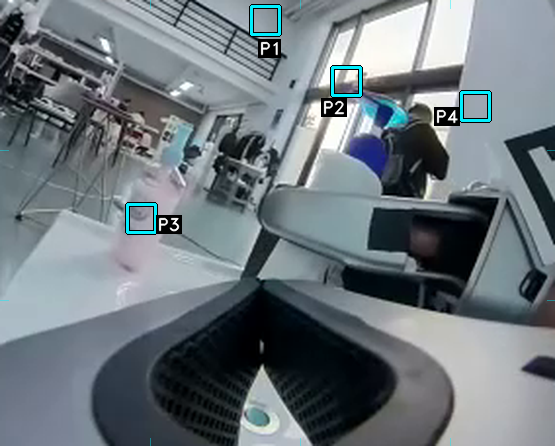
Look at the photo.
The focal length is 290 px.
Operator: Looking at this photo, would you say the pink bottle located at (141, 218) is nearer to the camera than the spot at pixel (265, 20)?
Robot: yep
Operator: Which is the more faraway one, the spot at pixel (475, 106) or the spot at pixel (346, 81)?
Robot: the spot at pixel (346, 81)
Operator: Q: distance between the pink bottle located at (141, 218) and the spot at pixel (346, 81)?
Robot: around 5.14 meters
